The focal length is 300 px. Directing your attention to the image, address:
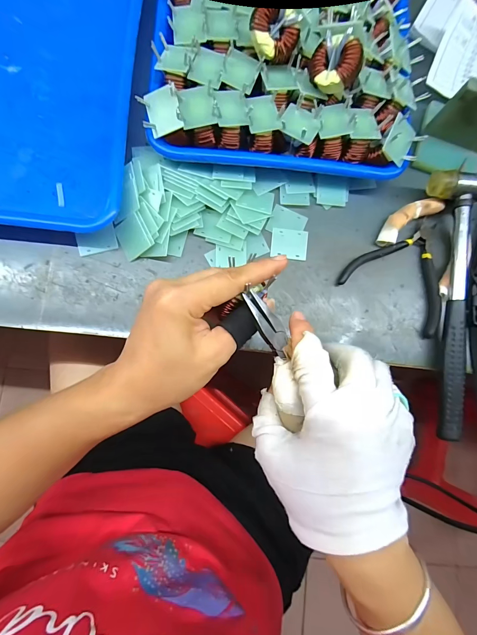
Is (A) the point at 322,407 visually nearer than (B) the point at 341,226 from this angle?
Yes

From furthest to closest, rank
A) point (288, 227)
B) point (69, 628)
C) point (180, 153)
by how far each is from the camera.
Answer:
1. point (288, 227)
2. point (180, 153)
3. point (69, 628)

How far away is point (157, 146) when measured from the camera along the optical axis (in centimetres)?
26.5

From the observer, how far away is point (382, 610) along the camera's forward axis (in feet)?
0.551

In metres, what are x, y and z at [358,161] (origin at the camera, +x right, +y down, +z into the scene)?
(0.114, -0.149, 0.289)

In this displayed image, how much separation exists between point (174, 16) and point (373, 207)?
25.3 centimetres

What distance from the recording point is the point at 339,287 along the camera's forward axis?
0.295m

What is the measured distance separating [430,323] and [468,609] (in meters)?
1.284

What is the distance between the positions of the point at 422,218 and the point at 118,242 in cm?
30.2

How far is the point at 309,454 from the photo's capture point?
0.566 ft

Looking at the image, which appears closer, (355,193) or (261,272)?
(261,272)

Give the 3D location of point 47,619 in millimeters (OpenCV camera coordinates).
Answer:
(-106, 168, 168)

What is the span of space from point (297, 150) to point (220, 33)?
0.400 ft

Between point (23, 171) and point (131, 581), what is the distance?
356mm

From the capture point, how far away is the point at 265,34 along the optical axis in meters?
0.251

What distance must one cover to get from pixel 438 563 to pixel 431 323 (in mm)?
1248

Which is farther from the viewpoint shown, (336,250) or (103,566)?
(336,250)

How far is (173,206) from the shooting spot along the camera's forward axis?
276 millimetres

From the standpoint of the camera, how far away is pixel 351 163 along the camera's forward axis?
286 millimetres

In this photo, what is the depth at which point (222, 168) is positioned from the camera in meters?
0.290

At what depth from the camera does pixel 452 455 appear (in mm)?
1124

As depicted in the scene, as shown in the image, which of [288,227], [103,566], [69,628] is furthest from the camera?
[288,227]

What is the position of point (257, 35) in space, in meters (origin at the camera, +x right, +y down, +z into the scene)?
(0.016, -0.234, 0.252)
